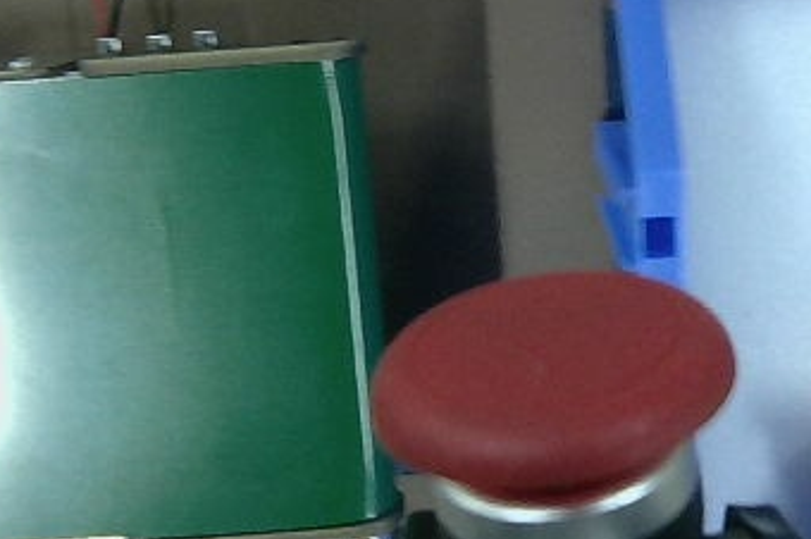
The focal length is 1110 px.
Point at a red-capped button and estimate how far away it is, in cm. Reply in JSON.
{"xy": [537, 389], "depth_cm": 13.2}
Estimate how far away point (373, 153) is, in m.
0.404
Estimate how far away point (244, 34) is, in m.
0.396
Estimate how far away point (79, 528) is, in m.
0.358
